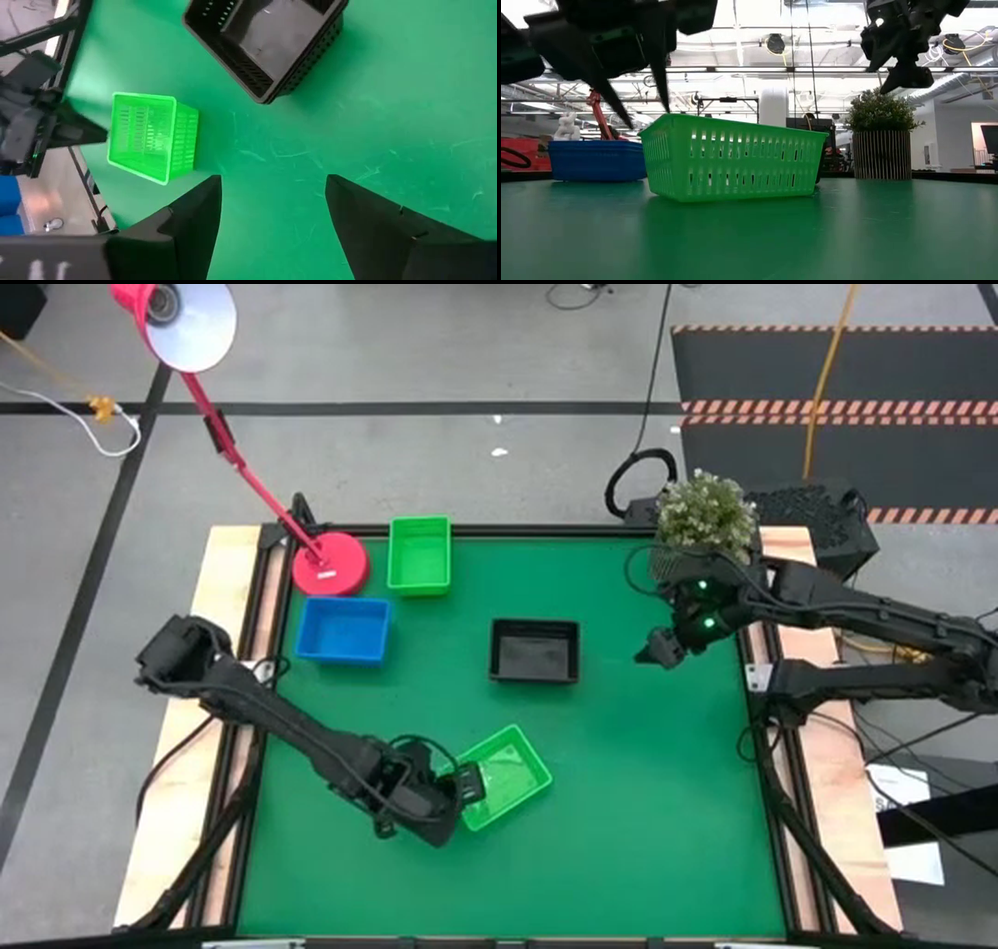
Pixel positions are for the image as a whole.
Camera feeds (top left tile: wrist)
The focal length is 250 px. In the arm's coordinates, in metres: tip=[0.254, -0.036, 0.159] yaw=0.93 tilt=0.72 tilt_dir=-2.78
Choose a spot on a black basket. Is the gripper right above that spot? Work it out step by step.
Black basket: pixel (267, 43)
Where the gripper would land: (362, 162)
Offset right in the picture ~ -0.101 m
Offset up in the picture ~ 0.133 m
Picture right, in the arm's axes = (cos(yaw), sin(yaw)) = (cos(0.93), sin(0.93)) = (0.598, 0.802)
Picture up, in the arm's axes = (-sin(yaw), cos(yaw)) = (-0.802, 0.598)
Move = offset right * picture right + offset up * picture up = -0.101 * (0.598, 0.802) + 0.133 * (-0.802, 0.598) = (-0.167, -0.001) m
Goal = tip + move = (0.254, -0.036) + (-0.167, -0.001) = (0.087, -0.037) m
Length of the move = sqrt((-0.167)**2 + (-0.001)**2) = 0.167 m
Lined up (within 0.02 m)? 0.167 >= 0.02, so no
